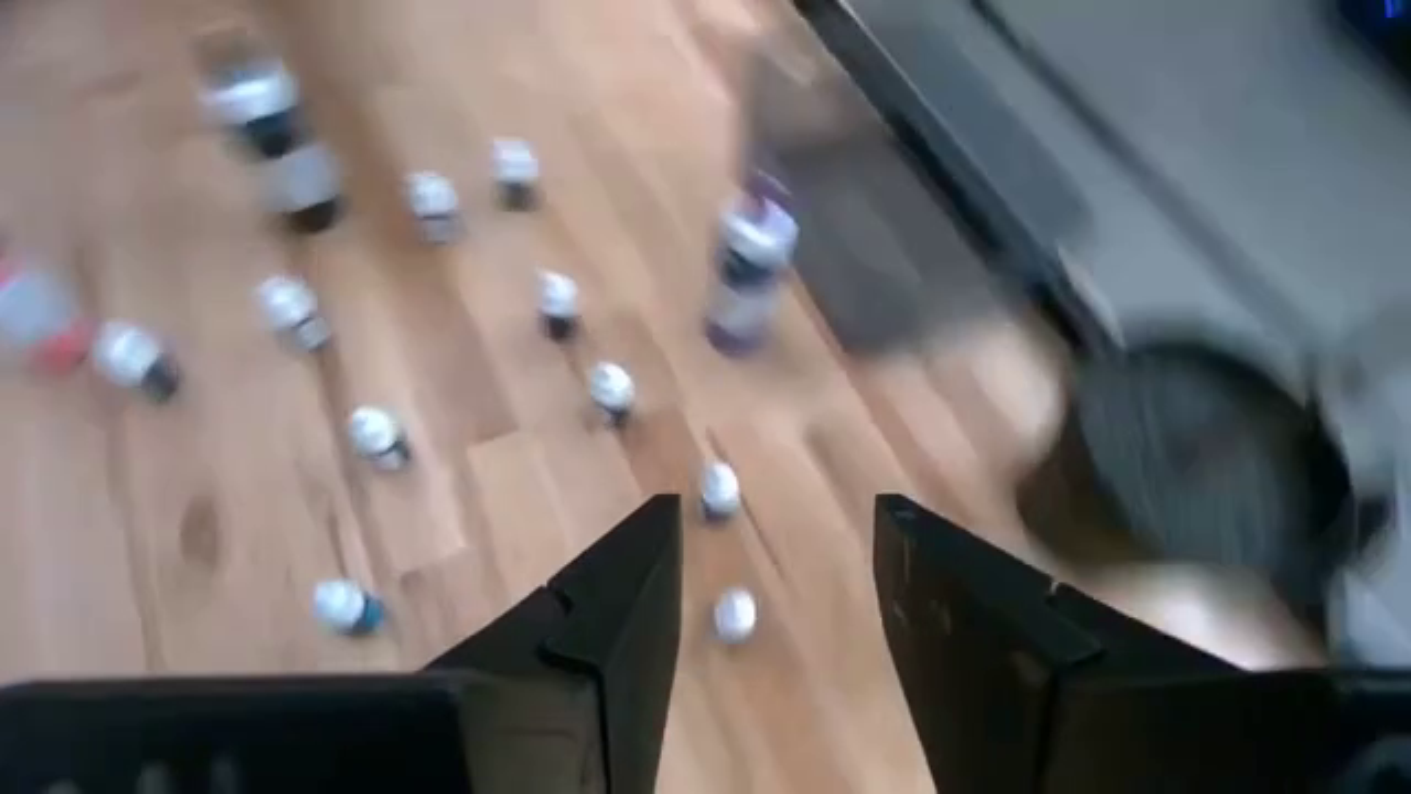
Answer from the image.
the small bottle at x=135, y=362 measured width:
1.1 inches.
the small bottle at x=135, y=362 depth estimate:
13.2 inches.
